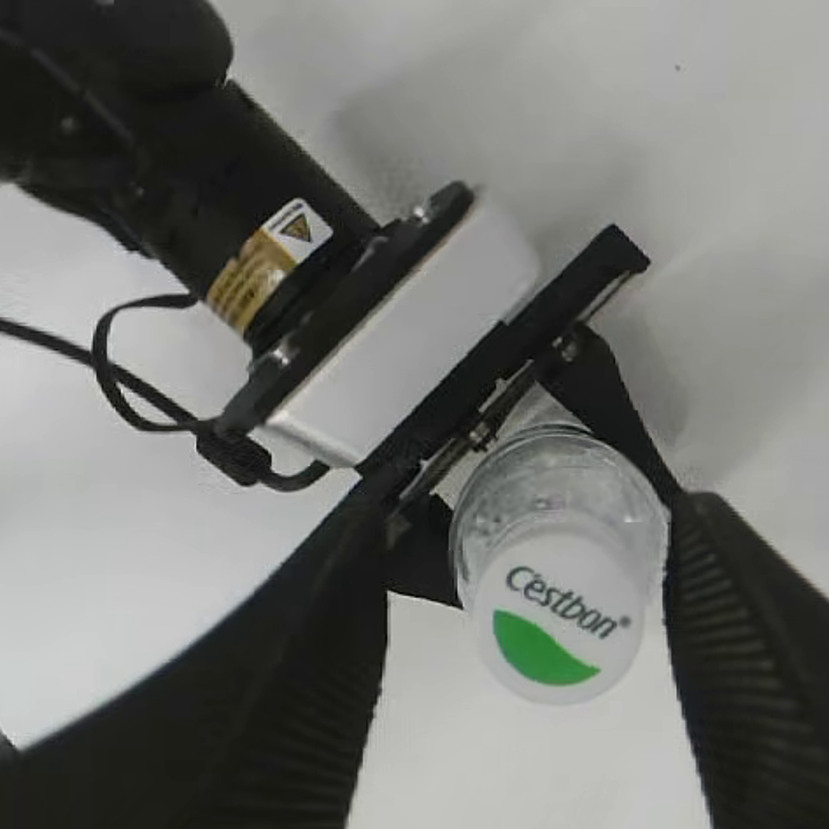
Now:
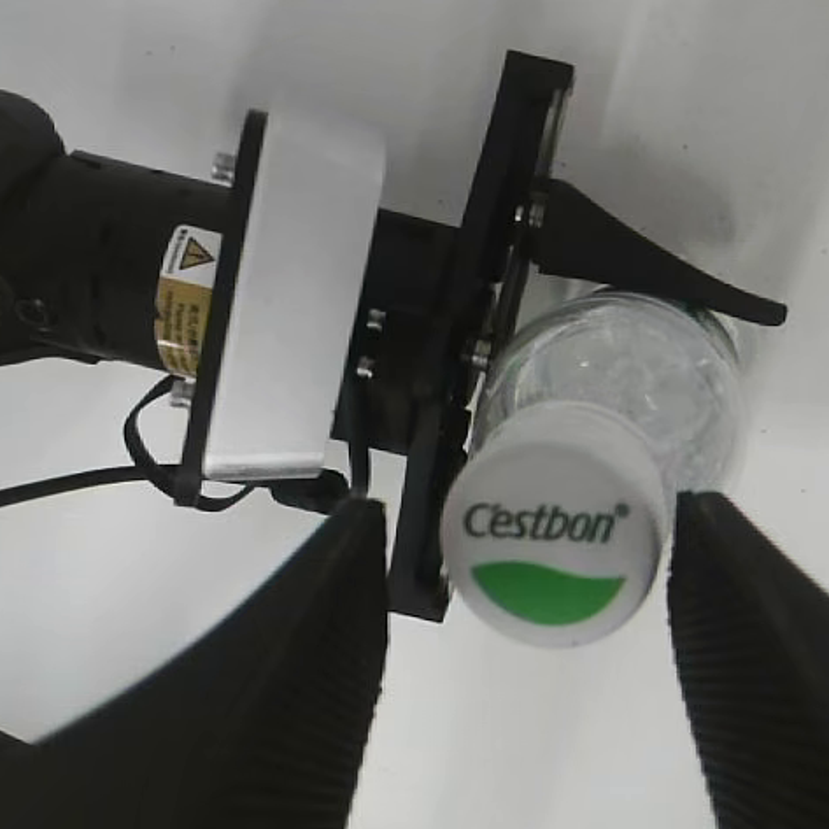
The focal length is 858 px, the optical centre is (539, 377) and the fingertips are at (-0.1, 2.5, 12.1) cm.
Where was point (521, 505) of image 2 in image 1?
[555, 584]
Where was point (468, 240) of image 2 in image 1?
[507, 340]
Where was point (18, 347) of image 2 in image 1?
[80, 204]
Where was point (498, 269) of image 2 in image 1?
[511, 370]
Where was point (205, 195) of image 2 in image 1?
[327, 185]
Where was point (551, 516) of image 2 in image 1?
[573, 602]
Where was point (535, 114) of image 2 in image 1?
[602, 278]
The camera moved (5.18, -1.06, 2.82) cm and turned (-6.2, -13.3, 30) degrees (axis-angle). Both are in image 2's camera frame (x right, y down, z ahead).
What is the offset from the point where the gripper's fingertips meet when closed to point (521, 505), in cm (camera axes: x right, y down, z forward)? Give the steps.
In image 1: (555, 584)
Lens distortion: small
With the camera's turn undone = (555, 584) rotated by (6.2, 13.3, -30) degrees = (829, 410)
Parallax in x = 829 - 521 = 308 px
Pixels from centre = 829 - 539 = 290 px
Depth = (focal length * move right - pixels from centre * move ahead) / parallax = (858 * 5.18 - 290 * 2.82) / 308 = (4444.44 - 817.8) / 308 = 3626.64 / 308 = 11.8 cm
Right of the camera = (x - centre x) * depth / focal length = (521 - 539) * 11.8 / 858 = -0.2 cm
Down from the camera = (y - centre y) * depth / focal length = (505 - 377) * 11.8 / 858 = 1.8 cm
Offset = (right, down, depth) - fingertips = (-0.2, 1.8, 11.8) - (-0.1, 2.5, 12.1) = (-0.1, -0.7, -0.3) cm
Would the fingertips close on that exact spot? yes
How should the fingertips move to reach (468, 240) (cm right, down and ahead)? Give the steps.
In image 1: (507, 340)
Lens distortion: small
With the camera's turn undone = (507, 340) rotated by (6.2, 13.3, -30) degrees = (661, 218)
Parallax in x = 661 - 468 = 193 px
Pixels from centre = 661 - 539 = 122 px
Depth = (focal length * move right - pixels from centre * move ahead) / parallax = (858 * 5.18 - 122 * 2.82) / 193 = (4444.44 - 344.04) / 193 = 4100.4 / 193 = 21.2 cm
Right of the camera = (x - centre x) * depth / focal length = (468 - 539) * 21.2 / 858 = -1.8 cm
Down from the camera = (y - centre y) * depth / focal length = (240 - 377) * 21.2 / 858 = -3.4 cm
Offset = (right, down, depth) - fingertips = (-1.8, -3.4, 21.2) - (-0.1, 2.5, 12.1) = (-1.7, -5.9, 9.1) cm
Would the fingertips close on that exact spot? no
